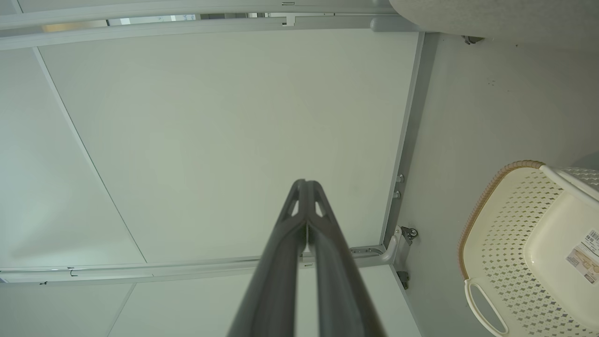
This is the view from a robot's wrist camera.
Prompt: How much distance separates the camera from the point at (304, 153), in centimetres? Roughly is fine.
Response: 87 centimetres

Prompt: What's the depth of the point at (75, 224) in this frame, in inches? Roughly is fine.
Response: 37 inches

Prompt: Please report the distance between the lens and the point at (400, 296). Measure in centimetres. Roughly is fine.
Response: 88 centimetres

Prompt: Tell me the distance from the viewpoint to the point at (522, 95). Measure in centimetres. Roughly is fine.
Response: 46 centimetres

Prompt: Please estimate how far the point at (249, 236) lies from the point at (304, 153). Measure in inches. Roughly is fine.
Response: 19 inches

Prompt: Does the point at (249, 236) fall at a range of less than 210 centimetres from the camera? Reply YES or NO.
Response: YES

